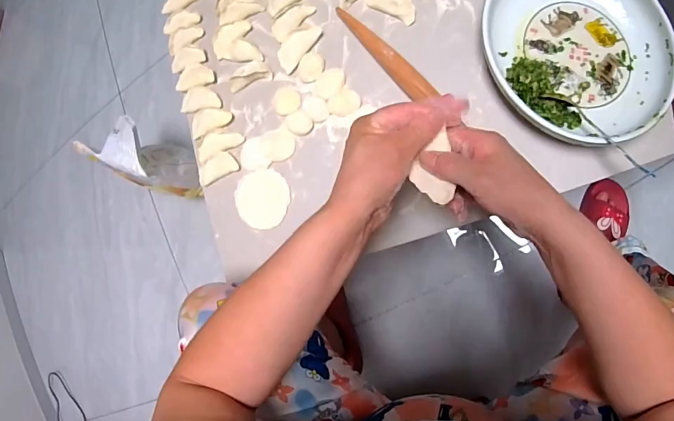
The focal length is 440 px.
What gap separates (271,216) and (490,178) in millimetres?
313

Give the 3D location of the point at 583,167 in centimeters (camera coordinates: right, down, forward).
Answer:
(29.4, -5.1, 45.8)

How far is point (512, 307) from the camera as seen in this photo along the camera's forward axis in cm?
79.0

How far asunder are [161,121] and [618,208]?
3.445 feet

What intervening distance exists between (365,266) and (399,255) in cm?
7.5

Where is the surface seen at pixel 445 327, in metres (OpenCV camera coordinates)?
(0.216, 0.232, 0.828)

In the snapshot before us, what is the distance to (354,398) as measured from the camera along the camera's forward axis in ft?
1.644

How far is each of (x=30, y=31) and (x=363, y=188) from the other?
5.204ft

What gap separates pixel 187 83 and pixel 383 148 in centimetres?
38.0

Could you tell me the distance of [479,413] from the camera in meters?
0.450

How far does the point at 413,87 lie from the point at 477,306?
489 mm

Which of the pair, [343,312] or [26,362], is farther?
[26,362]

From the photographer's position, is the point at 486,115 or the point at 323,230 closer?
the point at 323,230

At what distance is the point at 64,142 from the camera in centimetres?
112.3

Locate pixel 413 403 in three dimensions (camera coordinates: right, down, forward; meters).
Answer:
(0.088, 0.223, 0.464)

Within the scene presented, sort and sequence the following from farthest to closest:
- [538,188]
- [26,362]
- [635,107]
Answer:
1. [26,362]
2. [635,107]
3. [538,188]

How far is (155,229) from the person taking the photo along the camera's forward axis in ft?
3.288

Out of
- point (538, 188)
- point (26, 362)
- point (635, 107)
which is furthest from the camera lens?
point (26, 362)

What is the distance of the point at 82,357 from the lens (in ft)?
3.665

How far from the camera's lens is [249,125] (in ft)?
1.863

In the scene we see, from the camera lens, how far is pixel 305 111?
1.778 feet

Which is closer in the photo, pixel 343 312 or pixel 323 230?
pixel 323 230

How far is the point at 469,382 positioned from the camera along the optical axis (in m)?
0.828
